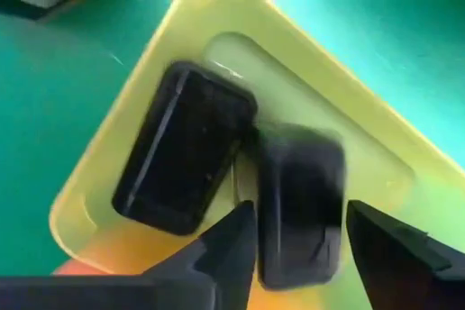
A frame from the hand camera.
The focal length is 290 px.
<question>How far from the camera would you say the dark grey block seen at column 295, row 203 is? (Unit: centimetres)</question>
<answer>10.6</answer>
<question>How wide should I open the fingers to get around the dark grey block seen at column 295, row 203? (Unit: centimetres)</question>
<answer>3.2</answer>
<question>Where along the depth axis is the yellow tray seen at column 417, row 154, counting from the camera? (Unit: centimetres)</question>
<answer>20.6</answer>
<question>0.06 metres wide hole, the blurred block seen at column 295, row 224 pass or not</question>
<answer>Yes</answer>
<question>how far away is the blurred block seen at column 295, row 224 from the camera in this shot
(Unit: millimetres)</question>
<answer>107</answer>
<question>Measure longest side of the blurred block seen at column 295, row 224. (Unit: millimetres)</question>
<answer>61</answer>
